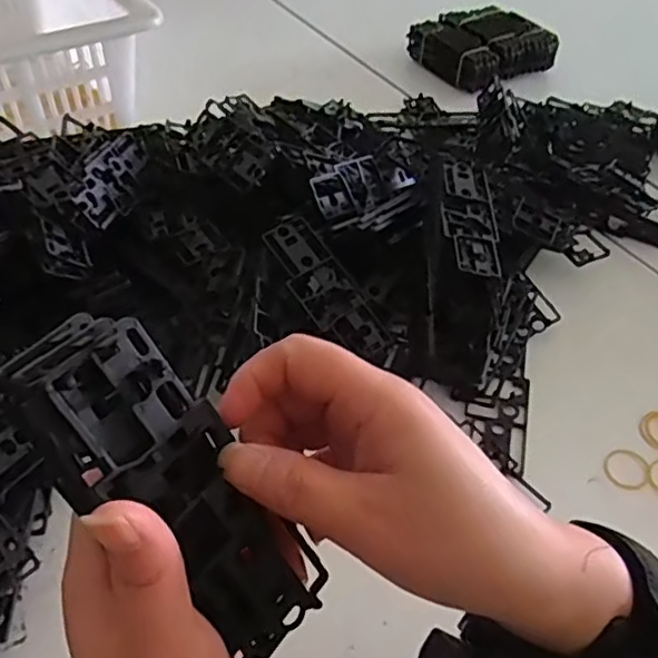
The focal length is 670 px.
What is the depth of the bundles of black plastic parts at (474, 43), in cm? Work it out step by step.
Endpoints: (419, 65), (543, 27)
True size ≈ 16.2 cm
Size in pixels = √((543 − 419)² + (65 − 27)²) = 130 px
Depth = focal length × true size ÷ size in pixels = 670 × 16.2 ÷ 130 = 83.5 cm
